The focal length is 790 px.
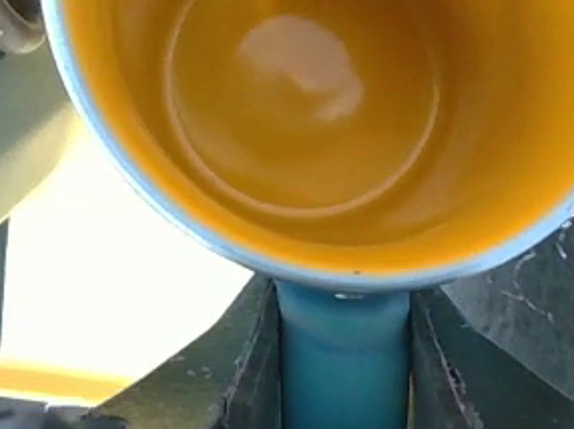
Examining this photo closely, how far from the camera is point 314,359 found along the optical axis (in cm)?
12.1

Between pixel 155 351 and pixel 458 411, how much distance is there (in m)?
0.235

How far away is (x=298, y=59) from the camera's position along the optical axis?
157 millimetres

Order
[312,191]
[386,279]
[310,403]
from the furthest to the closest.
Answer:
[312,191] > [310,403] > [386,279]

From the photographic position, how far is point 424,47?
15.6cm

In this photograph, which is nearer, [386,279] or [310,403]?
[386,279]

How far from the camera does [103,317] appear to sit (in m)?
0.300

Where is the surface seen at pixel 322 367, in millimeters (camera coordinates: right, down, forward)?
(6, 23, 122)

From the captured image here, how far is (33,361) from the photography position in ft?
1.017

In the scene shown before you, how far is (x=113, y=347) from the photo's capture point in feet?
0.997

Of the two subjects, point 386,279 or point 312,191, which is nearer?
point 386,279

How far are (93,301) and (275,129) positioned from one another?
6.49 inches

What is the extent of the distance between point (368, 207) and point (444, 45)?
3.5cm

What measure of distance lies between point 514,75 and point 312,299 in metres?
0.052

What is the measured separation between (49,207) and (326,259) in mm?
210

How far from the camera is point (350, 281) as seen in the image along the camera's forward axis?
93mm

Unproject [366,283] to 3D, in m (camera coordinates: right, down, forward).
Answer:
(0.010, 0.008, 0.093)

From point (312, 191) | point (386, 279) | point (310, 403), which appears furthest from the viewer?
point (312, 191)

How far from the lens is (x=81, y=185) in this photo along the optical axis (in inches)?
11.10

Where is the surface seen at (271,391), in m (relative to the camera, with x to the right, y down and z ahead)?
(-0.002, 0.025, 0.112)

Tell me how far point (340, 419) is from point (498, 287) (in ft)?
0.552

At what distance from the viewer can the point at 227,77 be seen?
15.5 cm
